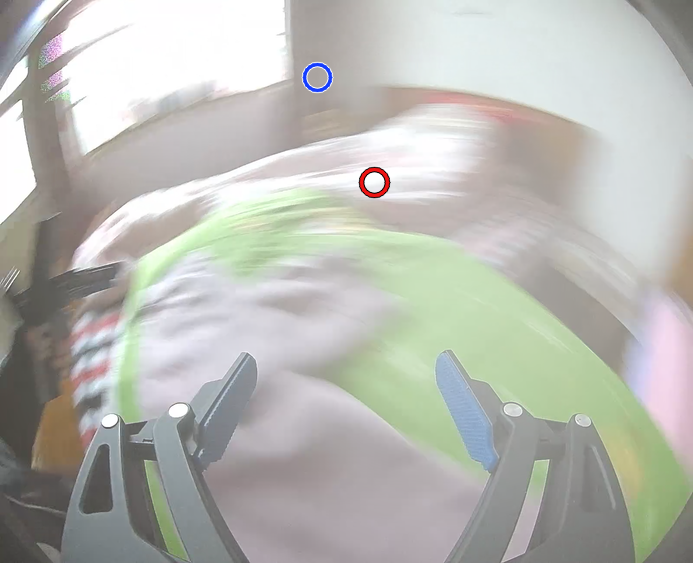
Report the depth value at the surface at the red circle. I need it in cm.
78.2 cm
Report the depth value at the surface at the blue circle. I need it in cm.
169.0 cm
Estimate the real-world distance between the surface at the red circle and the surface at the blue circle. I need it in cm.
169.9 cm
